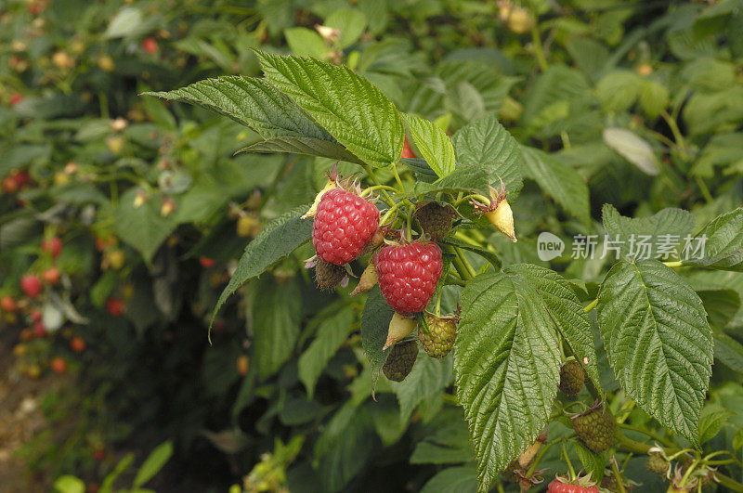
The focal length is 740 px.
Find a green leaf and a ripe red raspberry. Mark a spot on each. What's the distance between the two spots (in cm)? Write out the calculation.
Green leaf: pixel (251, 105), depth ≈ 21.7 cm
Ripe red raspberry: pixel (343, 226), depth ≈ 20.1 cm
Gap in the image plane ≈ 4.5 cm
Depth gap = 21.7 - 20.1 = 1.6 cm
Total distance = √(gap in the image plane² + depth gap²) = √(4.5² + 1.6²) = 4.8 cm
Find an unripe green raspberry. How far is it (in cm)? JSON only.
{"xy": [594, 429], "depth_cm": 22.6}
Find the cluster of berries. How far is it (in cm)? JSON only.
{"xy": [385, 266], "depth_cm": 20.4}
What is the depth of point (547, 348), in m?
0.20
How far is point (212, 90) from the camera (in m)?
0.21
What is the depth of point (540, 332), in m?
0.20
